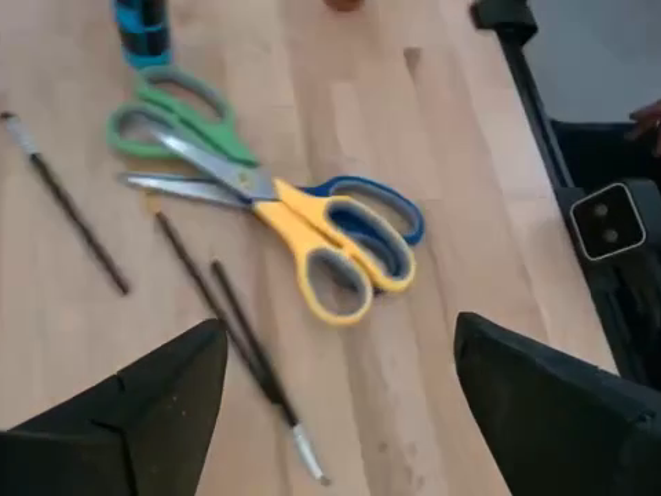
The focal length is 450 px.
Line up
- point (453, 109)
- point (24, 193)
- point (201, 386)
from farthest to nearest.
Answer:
point (453, 109)
point (24, 193)
point (201, 386)

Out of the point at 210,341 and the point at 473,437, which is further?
the point at 473,437

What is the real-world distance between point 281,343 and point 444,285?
11.3 centimetres

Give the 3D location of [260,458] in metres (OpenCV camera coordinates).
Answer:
(-0.037, 0.112, 0.233)

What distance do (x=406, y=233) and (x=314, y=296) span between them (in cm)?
8.7

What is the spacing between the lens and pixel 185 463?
3.03 inches

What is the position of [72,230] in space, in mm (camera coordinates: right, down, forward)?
(-149, -10, 247)

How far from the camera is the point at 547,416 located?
0.247ft

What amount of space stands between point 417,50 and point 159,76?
202mm

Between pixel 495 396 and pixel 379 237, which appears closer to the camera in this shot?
pixel 495 396

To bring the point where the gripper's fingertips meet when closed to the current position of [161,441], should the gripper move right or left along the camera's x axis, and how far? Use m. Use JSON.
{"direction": "left", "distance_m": 0.028}

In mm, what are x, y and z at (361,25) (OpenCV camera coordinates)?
(24, -176, 356)

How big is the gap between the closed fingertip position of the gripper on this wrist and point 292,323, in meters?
0.156

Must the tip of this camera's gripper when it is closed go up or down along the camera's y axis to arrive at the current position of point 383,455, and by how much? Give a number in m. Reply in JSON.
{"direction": "down", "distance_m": 0.096}

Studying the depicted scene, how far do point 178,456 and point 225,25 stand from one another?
12.71 inches

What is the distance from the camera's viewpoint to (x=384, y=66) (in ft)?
1.139

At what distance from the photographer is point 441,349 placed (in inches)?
11.01

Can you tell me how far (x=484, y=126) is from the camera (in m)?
0.351

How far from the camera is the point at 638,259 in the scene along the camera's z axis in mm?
293

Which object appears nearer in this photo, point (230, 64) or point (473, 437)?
point (473, 437)

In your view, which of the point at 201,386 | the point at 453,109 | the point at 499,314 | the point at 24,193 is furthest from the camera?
the point at 453,109

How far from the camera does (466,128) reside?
13.59 inches

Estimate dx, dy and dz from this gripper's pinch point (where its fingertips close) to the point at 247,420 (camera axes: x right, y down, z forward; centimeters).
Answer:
(-4.7, 7.3, 12.8)

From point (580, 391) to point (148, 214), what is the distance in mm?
245

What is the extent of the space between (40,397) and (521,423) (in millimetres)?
231

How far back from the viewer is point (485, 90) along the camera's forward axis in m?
0.365

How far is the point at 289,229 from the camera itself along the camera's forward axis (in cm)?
26.3
